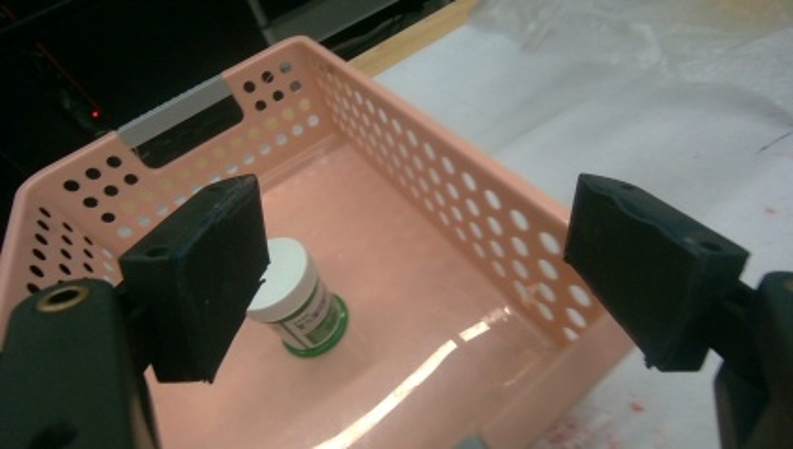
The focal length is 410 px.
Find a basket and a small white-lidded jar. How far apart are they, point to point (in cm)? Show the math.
Basket: pixel (483, 341), depth ~ 19.4 cm
Small white-lidded jar: pixel (296, 304), depth ~ 18.2 cm
Gap in the image plane ~ 8.9 cm
Depth gap = 19.4 - 18.2 = 1.2 cm
Straight-line distance = sqrt(gap in the image plane**2 + depth gap**2) = sqrt(8.9**2 + 1.2**2) = 9.0 cm
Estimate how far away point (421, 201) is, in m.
0.242
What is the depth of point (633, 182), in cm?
23.2
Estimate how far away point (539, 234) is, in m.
0.144
